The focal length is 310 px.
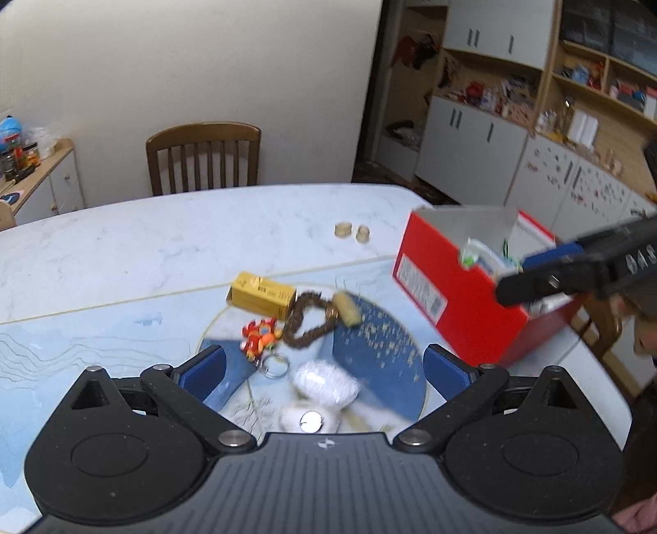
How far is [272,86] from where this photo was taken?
108.6 centimetres

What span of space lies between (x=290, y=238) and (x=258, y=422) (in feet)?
1.027

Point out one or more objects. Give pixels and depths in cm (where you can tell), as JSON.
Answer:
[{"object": "white mesh pouch", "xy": [325, 385]}, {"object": "red shoe box", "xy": [451, 303], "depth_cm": 34.2}, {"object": "yellow box", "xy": [261, 295], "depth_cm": 33.8}, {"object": "wooden chair", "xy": [204, 135], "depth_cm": 102.6}, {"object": "marble table", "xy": [164, 242], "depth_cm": 44.3}, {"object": "red-orange toy keychain", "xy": [260, 337], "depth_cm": 31.7}]

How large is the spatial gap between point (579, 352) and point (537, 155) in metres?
1.827

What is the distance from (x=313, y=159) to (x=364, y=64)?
0.526 meters

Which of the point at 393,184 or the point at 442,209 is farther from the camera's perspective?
the point at 393,184

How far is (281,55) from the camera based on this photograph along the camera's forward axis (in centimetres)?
101.3

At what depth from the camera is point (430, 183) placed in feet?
8.480

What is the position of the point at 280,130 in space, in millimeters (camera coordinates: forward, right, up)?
(1226, -195, 624)

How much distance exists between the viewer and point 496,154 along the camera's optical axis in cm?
188.7

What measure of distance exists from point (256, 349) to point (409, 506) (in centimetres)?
28.3

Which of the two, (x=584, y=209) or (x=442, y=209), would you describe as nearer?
(x=442, y=209)

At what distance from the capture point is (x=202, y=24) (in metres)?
0.796

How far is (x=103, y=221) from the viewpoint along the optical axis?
46.8 cm

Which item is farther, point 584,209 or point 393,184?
point 393,184

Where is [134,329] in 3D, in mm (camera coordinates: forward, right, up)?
(306, -222, -65)

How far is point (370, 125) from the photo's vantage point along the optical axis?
10.032 feet

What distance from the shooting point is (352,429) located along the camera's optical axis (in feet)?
0.845
